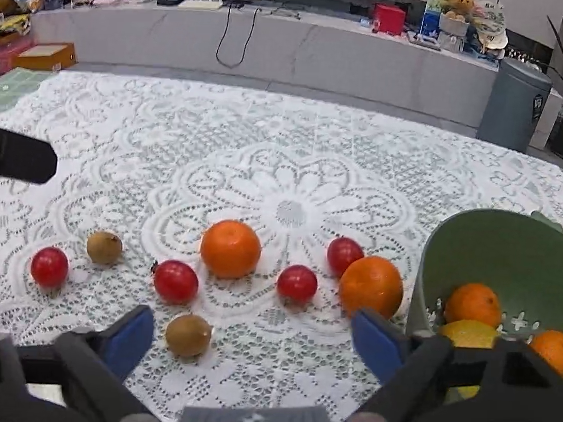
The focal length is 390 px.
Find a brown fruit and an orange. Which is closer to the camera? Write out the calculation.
Brown fruit: pixel (187, 333), depth ≈ 23.0 cm
Orange: pixel (229, 246), depth ≈ 27.3 cm
Compare the depths: 23.0 < 27.3
Answer: brown fruit
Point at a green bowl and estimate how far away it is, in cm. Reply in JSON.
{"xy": [536, 270], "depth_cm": 25.0}
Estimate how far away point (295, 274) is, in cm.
27.0
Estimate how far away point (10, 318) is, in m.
0.240
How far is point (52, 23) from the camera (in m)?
1.722
